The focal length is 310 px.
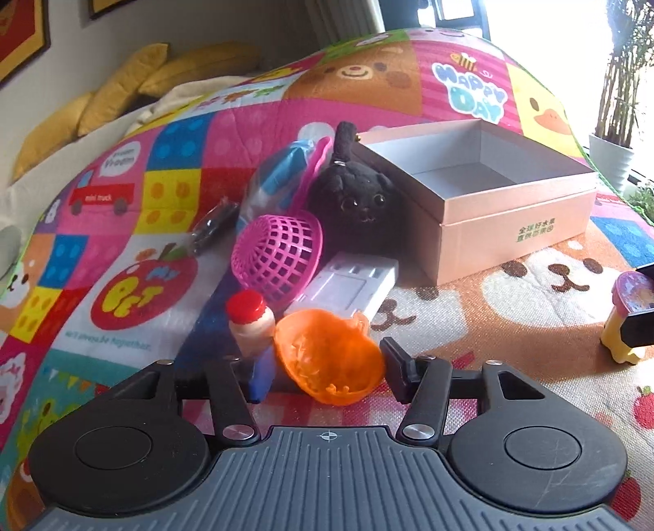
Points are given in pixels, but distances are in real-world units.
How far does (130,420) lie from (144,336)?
0.587 feet

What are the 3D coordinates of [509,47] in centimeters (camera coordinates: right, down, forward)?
(146.3, -177.8, 162.9)

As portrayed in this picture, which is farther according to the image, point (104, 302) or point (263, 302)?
point (104, 302)

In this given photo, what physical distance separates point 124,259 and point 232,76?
2.019 feet

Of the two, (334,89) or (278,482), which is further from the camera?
(334,89)

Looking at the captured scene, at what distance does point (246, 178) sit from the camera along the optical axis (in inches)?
14.28

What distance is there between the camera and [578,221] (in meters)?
0.214

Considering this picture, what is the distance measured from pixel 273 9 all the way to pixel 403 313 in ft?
3.965

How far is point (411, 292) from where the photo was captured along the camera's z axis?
0.683 ft

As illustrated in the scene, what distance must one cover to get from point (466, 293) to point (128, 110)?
42.40 inches

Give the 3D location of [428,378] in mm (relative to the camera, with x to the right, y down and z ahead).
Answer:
(32, 34, 87)

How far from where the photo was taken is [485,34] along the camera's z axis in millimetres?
1703

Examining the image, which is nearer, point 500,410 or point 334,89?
point 500,410

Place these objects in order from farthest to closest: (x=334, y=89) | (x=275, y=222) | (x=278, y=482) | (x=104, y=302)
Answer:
(x=334, y=89), (x=104, y=302), (x=275, y=222), (x=278, y=482)

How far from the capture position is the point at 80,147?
70.3cm

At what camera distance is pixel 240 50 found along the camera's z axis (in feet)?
2.527

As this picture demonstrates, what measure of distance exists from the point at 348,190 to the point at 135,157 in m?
0.362

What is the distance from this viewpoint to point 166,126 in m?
0.383

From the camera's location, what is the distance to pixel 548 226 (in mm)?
204

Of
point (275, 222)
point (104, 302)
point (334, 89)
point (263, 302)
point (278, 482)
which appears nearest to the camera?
point (278, 482)

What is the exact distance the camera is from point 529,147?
0.271 meters

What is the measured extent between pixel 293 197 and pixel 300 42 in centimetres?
95.5

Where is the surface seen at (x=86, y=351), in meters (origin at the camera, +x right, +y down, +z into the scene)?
(-0.209, 0.072, 0.198)
